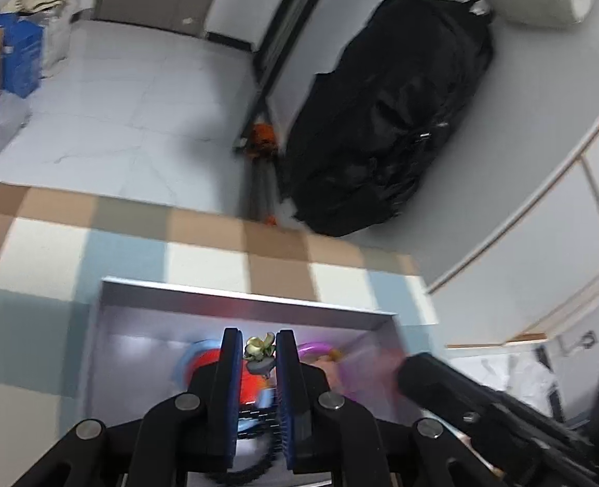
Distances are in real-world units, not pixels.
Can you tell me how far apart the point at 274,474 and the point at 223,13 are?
247.5cm

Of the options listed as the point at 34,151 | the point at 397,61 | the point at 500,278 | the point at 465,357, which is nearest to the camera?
the point at 397,61

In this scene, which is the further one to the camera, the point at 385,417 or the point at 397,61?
the point at 397,61

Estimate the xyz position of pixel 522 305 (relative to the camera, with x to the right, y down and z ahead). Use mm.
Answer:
(598, 149, 683)

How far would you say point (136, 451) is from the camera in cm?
5.2

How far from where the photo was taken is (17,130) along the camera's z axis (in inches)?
26.15

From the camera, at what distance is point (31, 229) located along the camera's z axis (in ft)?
0.570

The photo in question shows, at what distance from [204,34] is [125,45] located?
2.341ft

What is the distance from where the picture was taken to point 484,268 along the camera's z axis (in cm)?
45.9

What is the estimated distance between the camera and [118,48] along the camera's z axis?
1.317 metres

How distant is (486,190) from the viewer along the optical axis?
0.399m

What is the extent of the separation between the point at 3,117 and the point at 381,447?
1091mm

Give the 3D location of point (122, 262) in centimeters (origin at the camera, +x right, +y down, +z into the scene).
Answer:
(-12.5, 1.3, 20.1)

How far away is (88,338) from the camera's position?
0.107m

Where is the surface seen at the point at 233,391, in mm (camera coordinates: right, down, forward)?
(-18, 41, 81)

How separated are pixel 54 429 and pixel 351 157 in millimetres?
468

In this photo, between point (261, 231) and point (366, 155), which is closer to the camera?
point (261, 231)

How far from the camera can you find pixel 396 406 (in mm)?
183

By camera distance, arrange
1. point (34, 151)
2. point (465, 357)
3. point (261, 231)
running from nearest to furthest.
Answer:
point (261, 231)
point (34, 151)
point (465, 357)

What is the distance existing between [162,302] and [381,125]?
1.230 feet

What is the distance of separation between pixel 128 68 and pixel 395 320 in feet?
5.266

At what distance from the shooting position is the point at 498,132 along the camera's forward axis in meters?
0.382

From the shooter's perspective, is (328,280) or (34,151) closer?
(328,280)
